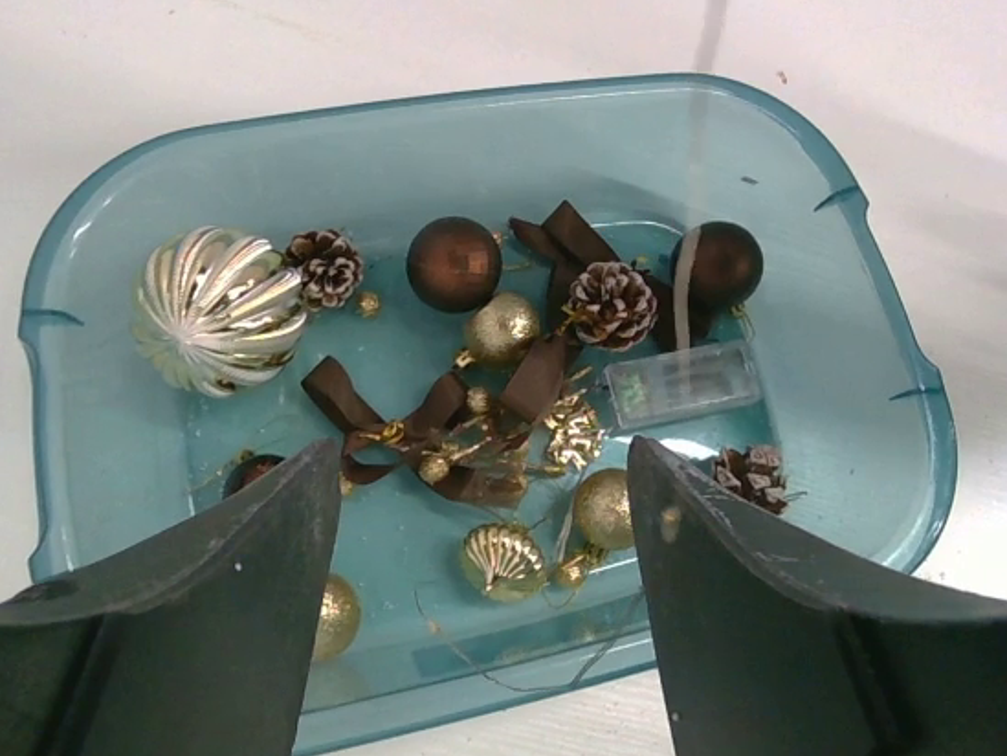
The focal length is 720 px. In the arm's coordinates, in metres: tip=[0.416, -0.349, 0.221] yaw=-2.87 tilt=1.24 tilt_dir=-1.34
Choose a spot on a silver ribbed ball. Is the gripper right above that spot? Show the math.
Silver ribbed ball: at (219, 311)
Going straight down, the gripper lands at: (447, 544)
Gap right in the picture ~ -0.098 m
Gap up in the picture ~ 0.087 m
Picture right, in the arm's axes = (cos(yaw), sin(yaw)) = (cos(-2.87), sin(-2.87)) = (-0.963, -0.268)
Picture up, in the arm's axes = (-sin(yaw), cos(yaw)) = (0.268, -0.963)
Move = gap right * picture right + gap up * picture up = -0.098 * (-0.963, -0.268) + 0.087 * (0.268, -0.963) = (0.118, -0.058) m
Target = tip + move = (0.416, -0.349) + (0.118, -0.058) = (0.534, -0.407) m
Length of the move = sqrt(0.118**2 + (-0.058)**2) = 0.131 m
Lined up (within 0.02 m)? 0.131 >= 0.02, so no
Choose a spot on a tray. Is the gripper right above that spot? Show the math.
Tray: at (450, 105)
Going straight down, the gripper lands at: (447, 544)
Gap right in the picture ~ -0.004 m
Gap up in the picture ~ 0.186 m
Picture right, in the arm's axes = (cos(yaw), sin(yaw)) = (cos(-2.87), sin(-2.87)) = (-0.963, -0.268)
Picture up, in the arm's axes = (-sin(yaw), cos(yaw)) = (0.268, -0.963)
Move = gap right * picture right + gap up * picture up = -0.004 * (-0.963, -0.268) + 0.186 * (0.268, -0.963) = (0.054, -0.178) m
Target = tip + move = (0.416, -0.349) + (0.054, -0.178) = (0.470, -0.527) m
Length of the move = sqrt(0.054**2 + (-0.178)**2) = 0.186 m
Lined up (within 0.02 m)? 0.186 >= 0.02, so no
